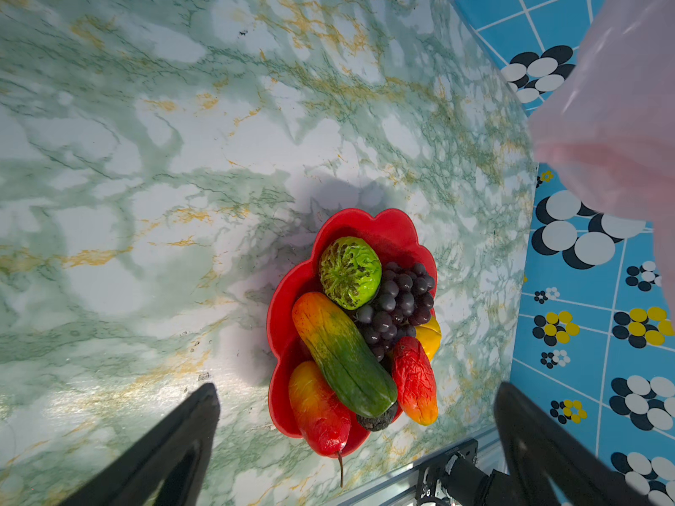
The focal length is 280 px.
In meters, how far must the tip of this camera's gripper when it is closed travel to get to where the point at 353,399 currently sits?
0.17

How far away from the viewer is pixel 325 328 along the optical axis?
0.892ft

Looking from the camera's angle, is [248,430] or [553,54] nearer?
[248,430]

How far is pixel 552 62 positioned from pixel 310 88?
0.58 metres

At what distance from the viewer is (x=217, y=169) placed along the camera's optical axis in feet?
0.83

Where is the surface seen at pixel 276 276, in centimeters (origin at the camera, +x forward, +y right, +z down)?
(30.0, -6.1, 2.2)

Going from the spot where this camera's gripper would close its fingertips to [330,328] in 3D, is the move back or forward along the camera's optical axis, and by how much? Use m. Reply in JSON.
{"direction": "forward", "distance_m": 0.173}

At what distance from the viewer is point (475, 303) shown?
58.7 cm

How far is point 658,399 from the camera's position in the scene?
56.9 cm

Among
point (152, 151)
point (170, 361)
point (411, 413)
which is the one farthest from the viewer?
point (411, 413)

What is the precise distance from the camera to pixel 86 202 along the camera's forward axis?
0.670 ft

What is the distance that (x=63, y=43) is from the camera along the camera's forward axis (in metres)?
0.19

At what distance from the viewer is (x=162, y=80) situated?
222 mm

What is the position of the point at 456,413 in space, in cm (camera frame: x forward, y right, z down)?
(57.4, 24.0, 30.0)

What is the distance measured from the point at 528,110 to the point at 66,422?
0.98 m

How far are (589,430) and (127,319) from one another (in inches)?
35.94

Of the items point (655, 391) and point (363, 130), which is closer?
point (363, 130)

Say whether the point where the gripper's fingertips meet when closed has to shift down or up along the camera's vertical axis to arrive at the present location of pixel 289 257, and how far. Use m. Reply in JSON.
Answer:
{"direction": "up", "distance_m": 0.043}

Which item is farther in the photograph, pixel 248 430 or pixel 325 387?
pixel 248 430

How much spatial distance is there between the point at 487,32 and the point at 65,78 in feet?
2.15

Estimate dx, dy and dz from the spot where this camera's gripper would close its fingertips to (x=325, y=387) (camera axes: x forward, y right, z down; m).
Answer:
(0.174, -0.015, 0.071)

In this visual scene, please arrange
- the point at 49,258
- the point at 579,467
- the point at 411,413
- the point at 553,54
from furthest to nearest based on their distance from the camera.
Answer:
1. the point at 553,54
2. the point at 411,413
3. the point at 49,258
4. the point at 579,467

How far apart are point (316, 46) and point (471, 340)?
1.860 ft

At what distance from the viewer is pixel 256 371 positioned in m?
0.30

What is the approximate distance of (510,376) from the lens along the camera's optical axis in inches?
30.54

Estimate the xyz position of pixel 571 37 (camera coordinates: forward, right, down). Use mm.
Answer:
(496, 446, -383)
